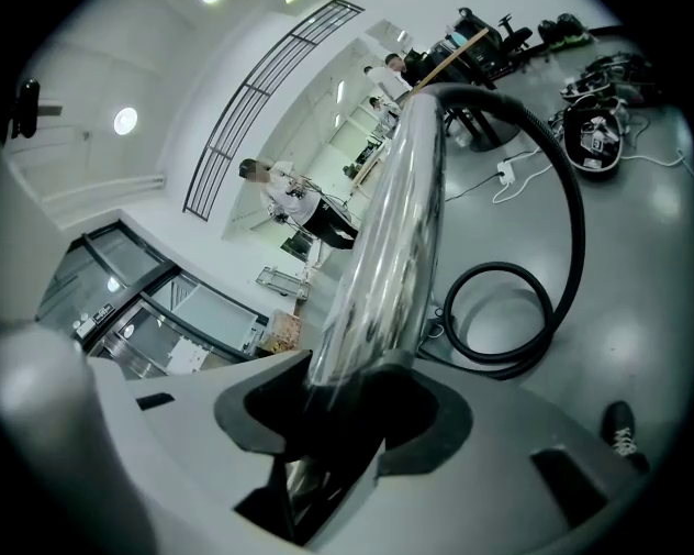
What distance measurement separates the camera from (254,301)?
2880 mm

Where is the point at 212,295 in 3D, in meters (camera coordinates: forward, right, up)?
(2.595, -2.515, -0.348)

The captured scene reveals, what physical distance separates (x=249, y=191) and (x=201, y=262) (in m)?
2.093

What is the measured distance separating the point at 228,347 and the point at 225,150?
392.4cm

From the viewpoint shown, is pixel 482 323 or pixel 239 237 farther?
pixel 239 237

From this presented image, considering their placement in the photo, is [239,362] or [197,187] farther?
[197,187]

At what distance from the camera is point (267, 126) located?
235.6cm

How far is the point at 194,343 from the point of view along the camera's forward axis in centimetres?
179.2

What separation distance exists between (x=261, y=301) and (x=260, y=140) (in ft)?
10.608

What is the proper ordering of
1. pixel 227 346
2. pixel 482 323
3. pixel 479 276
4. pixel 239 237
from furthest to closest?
pixel 239 237, pixel 227 346, pixel 479 276, pixel 482 323

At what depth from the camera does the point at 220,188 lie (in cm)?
284.8

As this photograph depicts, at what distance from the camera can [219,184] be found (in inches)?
112.28

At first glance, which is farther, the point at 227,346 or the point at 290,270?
the point at 290,270

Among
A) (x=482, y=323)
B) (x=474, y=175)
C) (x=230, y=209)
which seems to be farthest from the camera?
(x=230, y=209)

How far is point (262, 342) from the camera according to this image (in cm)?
237.5

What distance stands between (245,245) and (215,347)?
2.682m

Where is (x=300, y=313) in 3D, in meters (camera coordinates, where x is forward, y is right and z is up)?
(3.321, -0.962, -0.753)

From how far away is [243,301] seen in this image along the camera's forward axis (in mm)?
2851

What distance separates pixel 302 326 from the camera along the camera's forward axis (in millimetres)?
2736

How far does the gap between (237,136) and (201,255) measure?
102.47 inches

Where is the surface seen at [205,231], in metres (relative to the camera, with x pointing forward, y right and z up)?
(3.097, -3.307, 1.062)

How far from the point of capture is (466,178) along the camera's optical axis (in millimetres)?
1055

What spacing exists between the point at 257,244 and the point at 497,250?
487.2cm
